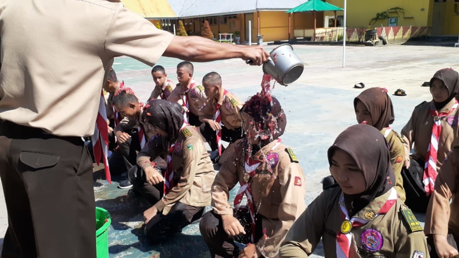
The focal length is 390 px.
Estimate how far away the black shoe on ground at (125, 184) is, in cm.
478.1
